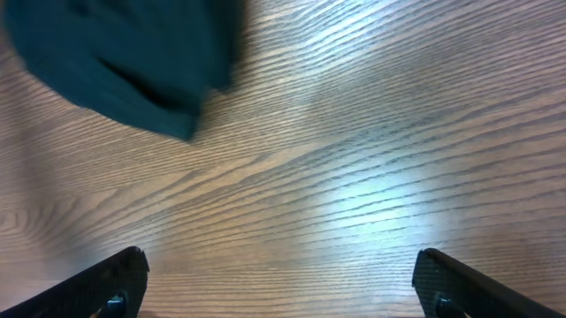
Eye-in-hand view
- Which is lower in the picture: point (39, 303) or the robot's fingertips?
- Point (39, 303).
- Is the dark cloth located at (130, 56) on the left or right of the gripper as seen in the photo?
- Left.
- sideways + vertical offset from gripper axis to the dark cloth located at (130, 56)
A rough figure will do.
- Left 12 cm, up 5 cm.
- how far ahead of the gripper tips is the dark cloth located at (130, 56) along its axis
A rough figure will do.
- Approximately 17 cm.
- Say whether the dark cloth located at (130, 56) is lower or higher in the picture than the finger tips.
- Higher.
